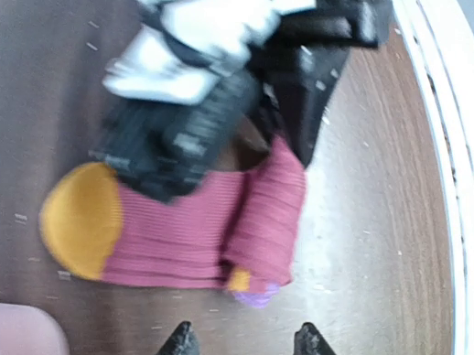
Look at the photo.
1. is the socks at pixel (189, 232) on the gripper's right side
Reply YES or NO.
NO.
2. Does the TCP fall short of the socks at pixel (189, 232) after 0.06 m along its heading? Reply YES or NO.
YES.
